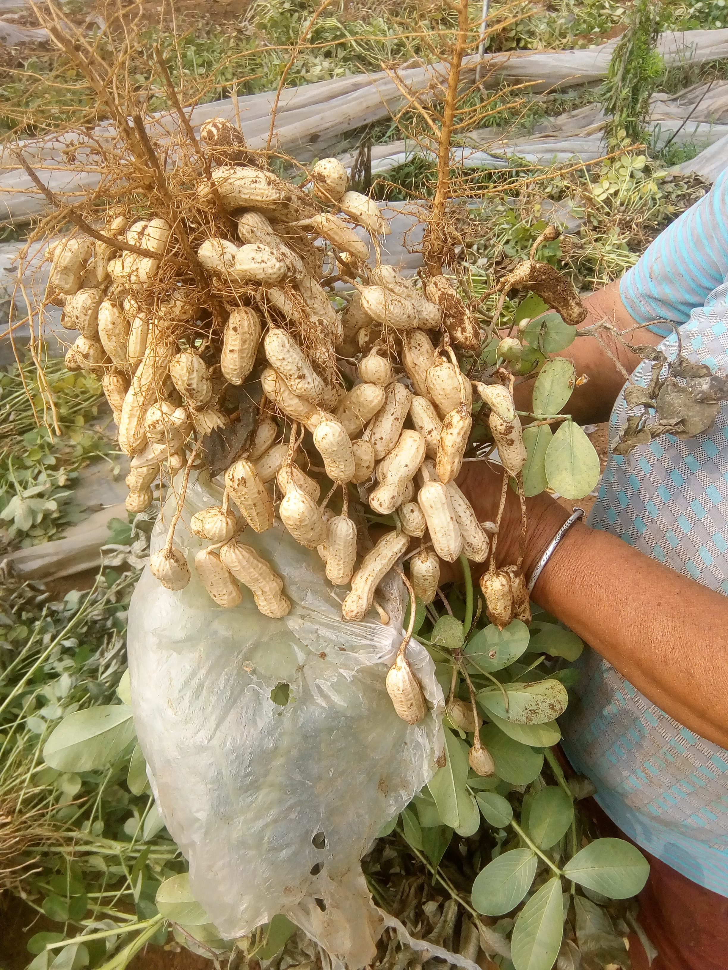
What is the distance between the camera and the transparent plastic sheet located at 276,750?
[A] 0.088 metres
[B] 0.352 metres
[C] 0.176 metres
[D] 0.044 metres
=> [B]
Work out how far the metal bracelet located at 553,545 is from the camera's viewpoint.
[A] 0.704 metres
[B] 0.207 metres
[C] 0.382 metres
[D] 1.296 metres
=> [C]
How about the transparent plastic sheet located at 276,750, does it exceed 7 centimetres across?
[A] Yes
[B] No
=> [A]
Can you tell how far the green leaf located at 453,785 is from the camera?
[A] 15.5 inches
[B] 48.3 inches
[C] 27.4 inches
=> [A]
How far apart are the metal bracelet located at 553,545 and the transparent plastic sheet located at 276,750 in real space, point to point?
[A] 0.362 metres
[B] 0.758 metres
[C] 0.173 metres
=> [C]
